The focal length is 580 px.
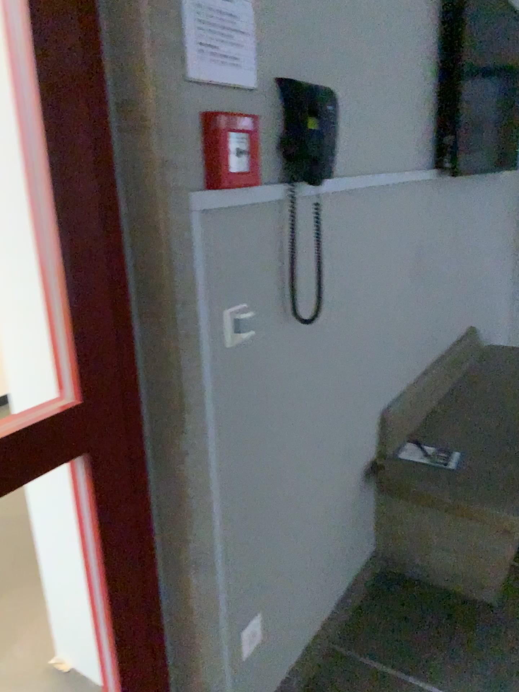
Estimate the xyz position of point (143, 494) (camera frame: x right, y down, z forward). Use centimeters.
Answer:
(-23, 31, 113)

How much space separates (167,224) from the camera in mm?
997

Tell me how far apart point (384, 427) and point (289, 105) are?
1302mm

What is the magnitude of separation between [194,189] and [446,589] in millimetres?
1692

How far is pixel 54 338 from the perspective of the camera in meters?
0.94

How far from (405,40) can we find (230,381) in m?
1.41

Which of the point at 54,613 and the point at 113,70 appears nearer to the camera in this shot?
the point at 113,70

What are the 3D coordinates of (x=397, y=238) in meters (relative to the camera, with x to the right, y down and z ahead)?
(0.51, -0.37, 2.13)

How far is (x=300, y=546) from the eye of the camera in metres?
1.70

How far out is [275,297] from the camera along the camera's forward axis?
4.62ft

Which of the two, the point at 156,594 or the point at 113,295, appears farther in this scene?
the point at 156,594

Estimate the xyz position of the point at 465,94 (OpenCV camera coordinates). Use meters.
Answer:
(1.29, -1.52, 3.60)

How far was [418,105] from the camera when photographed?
2.18 meters

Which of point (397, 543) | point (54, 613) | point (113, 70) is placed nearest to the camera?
point (113, 70)

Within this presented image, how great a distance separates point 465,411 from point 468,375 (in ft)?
1.34

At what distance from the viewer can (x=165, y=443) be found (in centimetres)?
109

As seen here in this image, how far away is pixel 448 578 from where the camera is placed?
2.01 meters

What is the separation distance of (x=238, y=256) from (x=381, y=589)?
1.42 m

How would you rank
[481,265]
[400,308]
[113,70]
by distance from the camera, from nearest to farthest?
1. [113,70]
2. [400,308]
3. [481,265]

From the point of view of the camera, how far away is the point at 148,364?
1058 millimetres

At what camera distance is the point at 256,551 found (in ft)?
4.85

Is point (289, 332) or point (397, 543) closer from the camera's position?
point (289, 332)

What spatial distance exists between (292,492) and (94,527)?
0.71 metres
